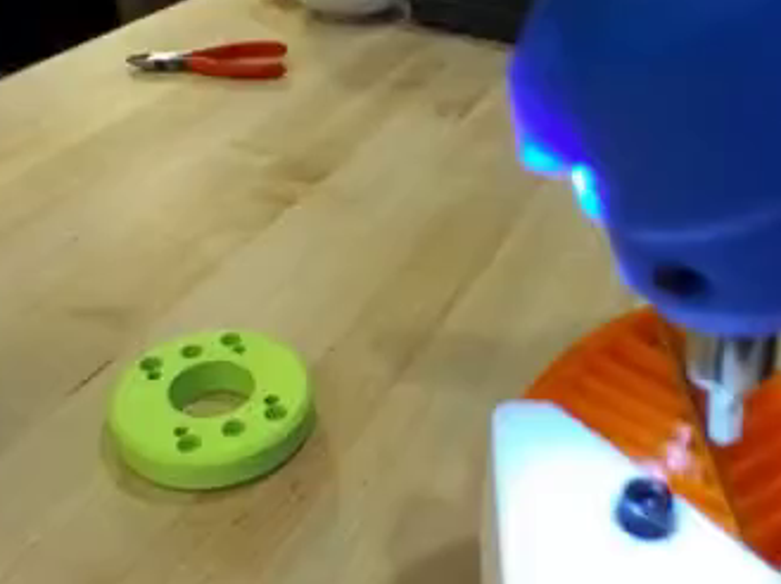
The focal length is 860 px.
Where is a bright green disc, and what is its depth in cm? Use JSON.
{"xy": [212, 414], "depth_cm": 39.6}
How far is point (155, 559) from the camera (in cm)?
33.5
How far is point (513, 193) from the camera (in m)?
0.585
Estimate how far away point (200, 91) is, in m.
0.699
